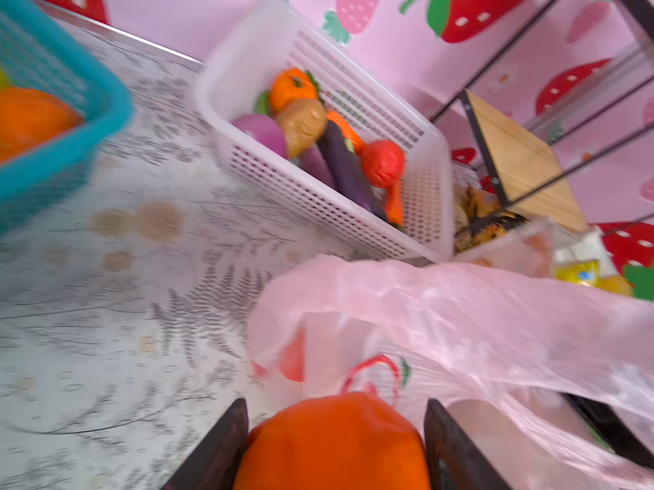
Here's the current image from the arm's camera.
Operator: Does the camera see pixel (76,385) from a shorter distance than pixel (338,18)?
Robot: yep
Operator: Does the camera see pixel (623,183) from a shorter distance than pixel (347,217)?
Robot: nope
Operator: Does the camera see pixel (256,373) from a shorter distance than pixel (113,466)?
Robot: nope
